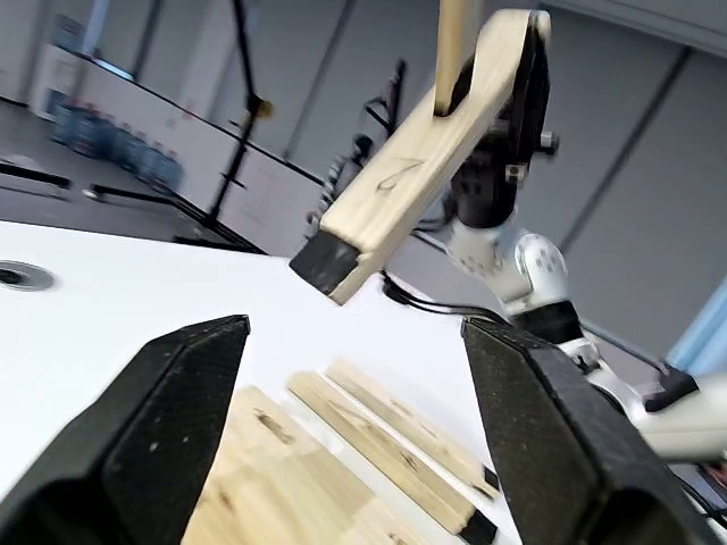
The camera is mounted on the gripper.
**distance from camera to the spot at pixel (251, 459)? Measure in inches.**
9.7 in

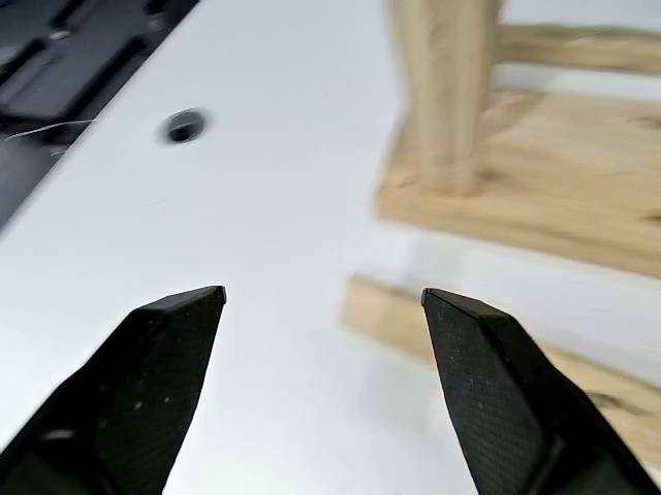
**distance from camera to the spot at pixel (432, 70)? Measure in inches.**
5.4 in

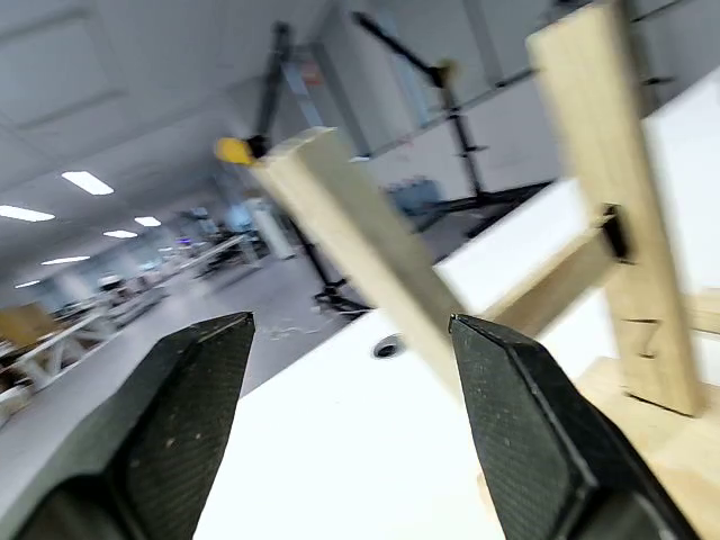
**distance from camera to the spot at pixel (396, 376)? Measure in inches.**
15.3 in

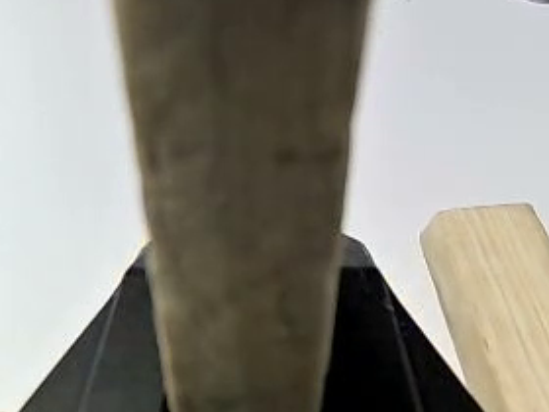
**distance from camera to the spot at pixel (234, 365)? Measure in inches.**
2.1 in

